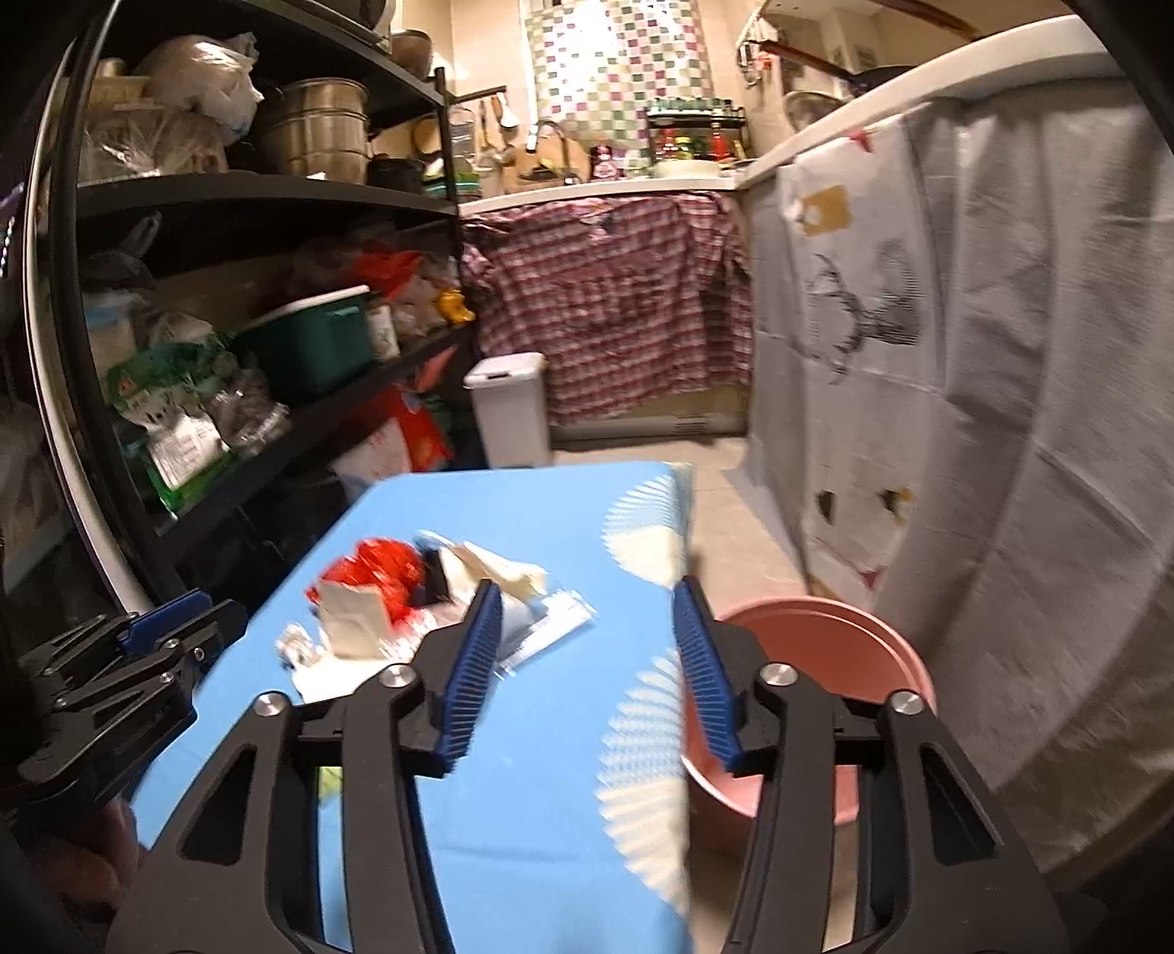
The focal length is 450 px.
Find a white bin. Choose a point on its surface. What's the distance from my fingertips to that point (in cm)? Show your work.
Where the fingertips would meet: pixel (590, 606), depth ≈ 12.9 cm
White bin: pixel (507, 385), depth ≈ 114.2 cm
Forward = object depth - fingertip depth = 114.2 - 12.9 = 101.3 cm
Right of the fingertips ≈ -20.6 cm
Down from the fingertips ≈ -28.6 cm
Total distance = √(forward² + right² + down²) = √(101.3² + (-20.6)² + (-28.6)²) = 107.3 cm
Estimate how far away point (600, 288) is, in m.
1.21
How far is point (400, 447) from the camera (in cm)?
93.9
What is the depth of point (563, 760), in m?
0.27
